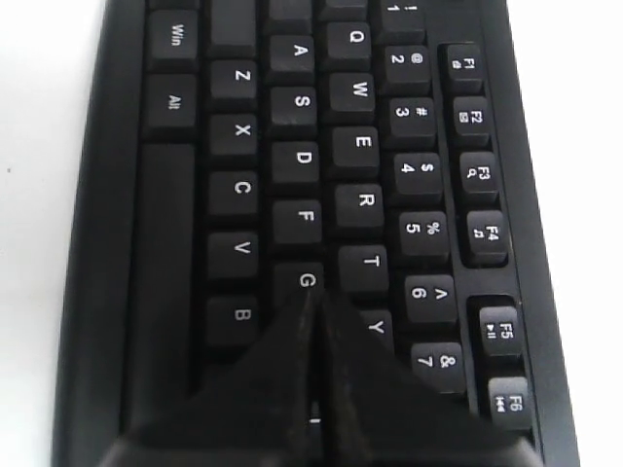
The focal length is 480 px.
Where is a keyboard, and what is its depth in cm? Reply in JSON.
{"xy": [282, 146], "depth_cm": 15.0}
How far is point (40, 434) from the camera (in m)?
0.144
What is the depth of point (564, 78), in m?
0.185
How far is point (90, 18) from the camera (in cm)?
17.9
